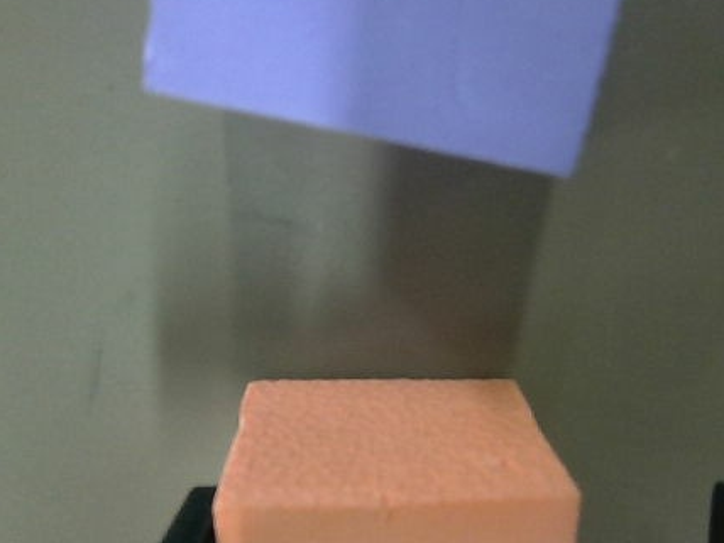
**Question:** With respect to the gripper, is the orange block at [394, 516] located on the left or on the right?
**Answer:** left

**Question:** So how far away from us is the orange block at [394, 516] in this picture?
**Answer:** approximately 4.7in

